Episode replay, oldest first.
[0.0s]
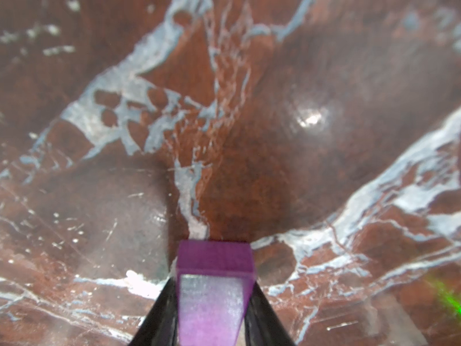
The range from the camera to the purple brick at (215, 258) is 7.5 cm.
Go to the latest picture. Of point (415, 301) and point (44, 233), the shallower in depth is point (44, 233).
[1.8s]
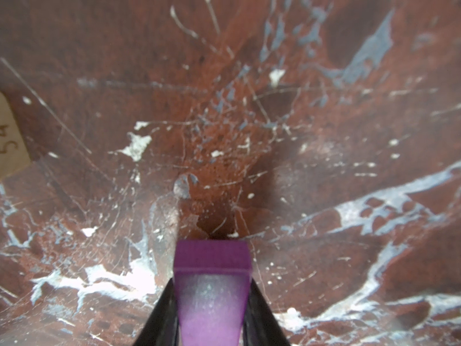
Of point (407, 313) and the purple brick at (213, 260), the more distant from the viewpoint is point (407, 313).
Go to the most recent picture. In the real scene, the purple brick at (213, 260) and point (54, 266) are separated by 9.2 cm, point to point.
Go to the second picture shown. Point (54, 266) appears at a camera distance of 9.6 cm.
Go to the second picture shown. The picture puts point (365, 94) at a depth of 6.6 cm.
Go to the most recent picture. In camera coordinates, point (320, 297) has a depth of 11.2 cm.
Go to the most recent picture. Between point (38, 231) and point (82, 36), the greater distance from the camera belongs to point (38, 231).
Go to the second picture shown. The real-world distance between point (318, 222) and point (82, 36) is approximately 10.5 cm.
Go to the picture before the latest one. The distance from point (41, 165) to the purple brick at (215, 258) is 6.7 cm.
